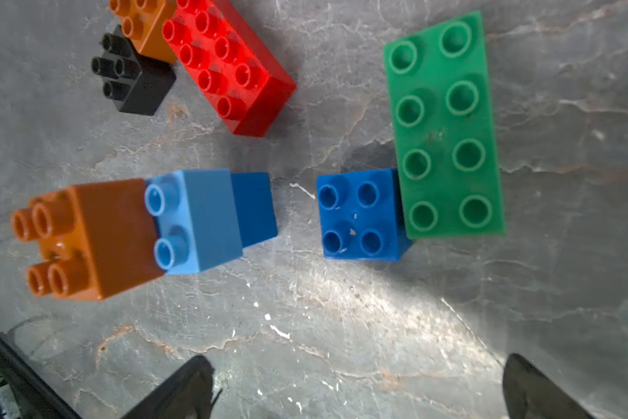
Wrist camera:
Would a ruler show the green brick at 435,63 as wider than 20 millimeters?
yep
